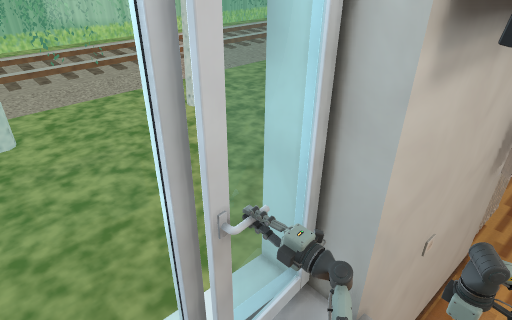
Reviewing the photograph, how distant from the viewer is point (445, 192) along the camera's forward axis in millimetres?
1442

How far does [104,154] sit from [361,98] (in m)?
5.192

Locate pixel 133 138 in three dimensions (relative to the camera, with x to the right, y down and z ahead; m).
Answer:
(-2.061, -0.362, 5.895)

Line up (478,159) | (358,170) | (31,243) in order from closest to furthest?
(358,170) → (478,159) → (31,243)

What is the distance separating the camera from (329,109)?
1.014m

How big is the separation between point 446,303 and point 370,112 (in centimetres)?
200.5

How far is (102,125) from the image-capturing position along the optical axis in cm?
632.9

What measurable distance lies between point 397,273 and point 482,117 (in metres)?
0.705

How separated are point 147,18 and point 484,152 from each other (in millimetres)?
1669

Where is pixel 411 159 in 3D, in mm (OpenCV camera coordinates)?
(450, -1, 1014)

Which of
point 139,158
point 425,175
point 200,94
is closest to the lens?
point 200,94

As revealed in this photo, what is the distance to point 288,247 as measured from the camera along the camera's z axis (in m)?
0.734

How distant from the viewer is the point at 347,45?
3.013ft

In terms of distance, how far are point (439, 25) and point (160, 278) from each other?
3.228 m

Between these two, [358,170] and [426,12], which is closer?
[426,12]

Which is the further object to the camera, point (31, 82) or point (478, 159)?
point (31, 82)

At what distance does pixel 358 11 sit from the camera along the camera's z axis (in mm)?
864

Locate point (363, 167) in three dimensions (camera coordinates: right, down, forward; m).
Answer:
(0.311, 0.022, 1.013)

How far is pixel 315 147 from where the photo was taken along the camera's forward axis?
3.384ft

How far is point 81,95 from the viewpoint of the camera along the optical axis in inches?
295.80

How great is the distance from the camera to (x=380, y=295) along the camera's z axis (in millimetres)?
1370

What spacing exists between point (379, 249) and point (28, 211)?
14.448 ft

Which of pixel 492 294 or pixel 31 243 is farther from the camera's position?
pixel 31 243
